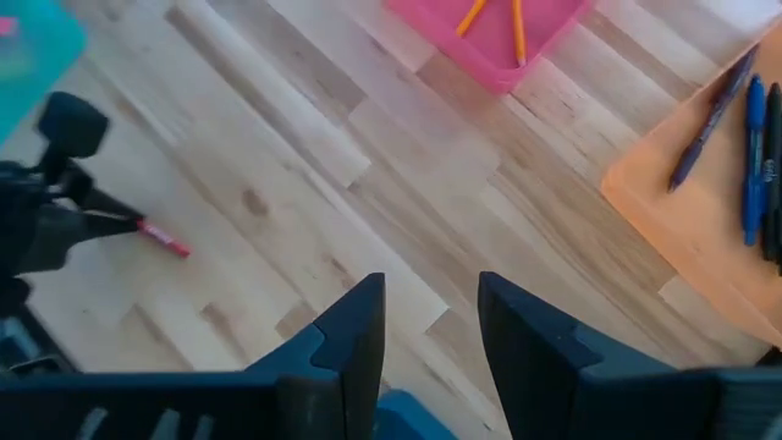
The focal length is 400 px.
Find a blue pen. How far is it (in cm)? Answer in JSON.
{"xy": [755, 93], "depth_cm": 32.5}
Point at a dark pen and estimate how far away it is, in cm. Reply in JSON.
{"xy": [739, 71], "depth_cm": 32.8}
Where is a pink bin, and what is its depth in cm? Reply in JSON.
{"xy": [482, 53], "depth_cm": 36.7}
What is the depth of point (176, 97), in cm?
39.8
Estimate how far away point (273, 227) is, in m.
0.377
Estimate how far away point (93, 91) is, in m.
0.418
